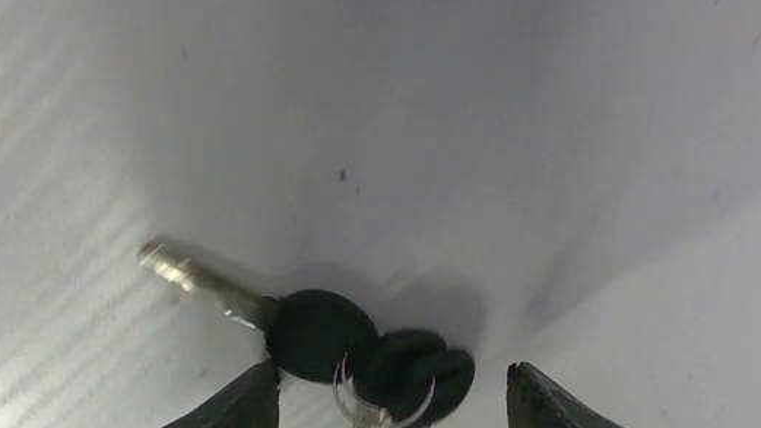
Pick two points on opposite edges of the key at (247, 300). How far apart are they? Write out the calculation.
Real size: about 5.0 cm
Edges: (142, 248), (349, 351)
Apparent size = sqrt((349 - 142)^2 + (351 - 248)^2) = 231 px
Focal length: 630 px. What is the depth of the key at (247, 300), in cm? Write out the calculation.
Depth = focal length * real size / apparent size = 630 * 5.0 / 231 = 13.6 cm
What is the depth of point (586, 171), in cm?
13.9
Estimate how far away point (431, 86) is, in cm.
12.4
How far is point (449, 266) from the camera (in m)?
0.145
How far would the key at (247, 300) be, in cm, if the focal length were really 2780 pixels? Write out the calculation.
Depth = focal length * real size / apparent size = 2780 * 5.0 / 231 = 60.2 cm
